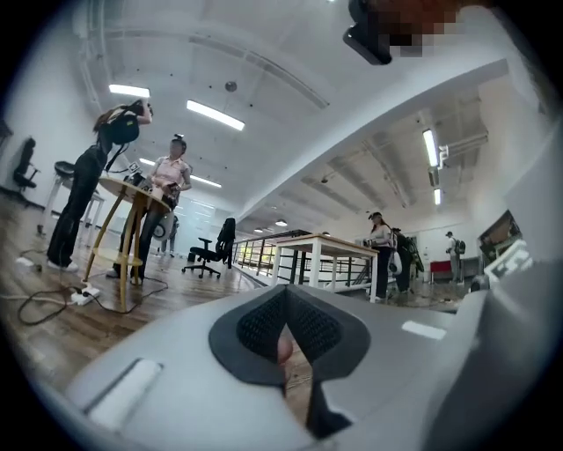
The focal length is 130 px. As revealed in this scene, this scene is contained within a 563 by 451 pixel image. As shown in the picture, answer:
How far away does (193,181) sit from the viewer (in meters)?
14.390

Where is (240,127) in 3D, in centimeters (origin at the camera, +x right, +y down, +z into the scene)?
(-255.7, -526.9, 633.3)

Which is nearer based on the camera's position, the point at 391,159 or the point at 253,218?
the point at 391,159

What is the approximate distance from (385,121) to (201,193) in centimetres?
1823.8

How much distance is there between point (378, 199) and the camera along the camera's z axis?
535.37 inches

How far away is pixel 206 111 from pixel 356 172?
38.535 feet

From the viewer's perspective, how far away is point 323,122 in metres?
5.913

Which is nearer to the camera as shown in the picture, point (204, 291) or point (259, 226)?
point (204, 291)

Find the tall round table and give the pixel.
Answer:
(133,189)

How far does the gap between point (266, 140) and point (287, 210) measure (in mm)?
10648

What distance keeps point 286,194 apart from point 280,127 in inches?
317.89

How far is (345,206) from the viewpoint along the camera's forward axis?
1590.9cm

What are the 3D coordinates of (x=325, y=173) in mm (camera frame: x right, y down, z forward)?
(3559, -4309, 11253)

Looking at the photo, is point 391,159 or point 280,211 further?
point 280,211

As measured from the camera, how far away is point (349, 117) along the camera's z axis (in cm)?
441.4

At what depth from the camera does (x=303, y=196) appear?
15.713 m

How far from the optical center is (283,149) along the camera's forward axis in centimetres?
939.3

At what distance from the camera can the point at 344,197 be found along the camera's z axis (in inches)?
577.75
